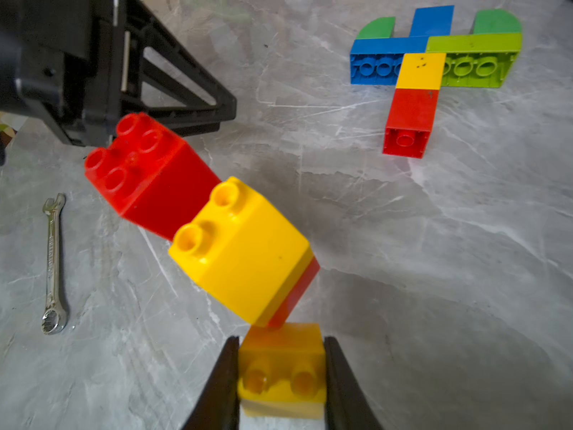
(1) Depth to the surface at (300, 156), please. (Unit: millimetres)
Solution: Seen from the camera, the surface at (300, 156) lies at a depth of 237mm.
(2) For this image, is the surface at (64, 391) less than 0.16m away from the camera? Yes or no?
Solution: no
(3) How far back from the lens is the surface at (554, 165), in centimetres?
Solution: From the viewpoint of this photo, the surface at (554, 165) is 17.4cm away.
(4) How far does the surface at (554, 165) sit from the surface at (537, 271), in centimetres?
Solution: As the crow flies, the surface at (537, 271) to the surface at (554, 165) is 7.7cm.
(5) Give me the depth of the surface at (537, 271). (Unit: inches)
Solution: The surface at (537, 271) appears at a camera distance of 6.0in.
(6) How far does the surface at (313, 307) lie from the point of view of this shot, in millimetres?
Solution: In this image, the depth of the surface at (313, 307) is roughly 179mm.
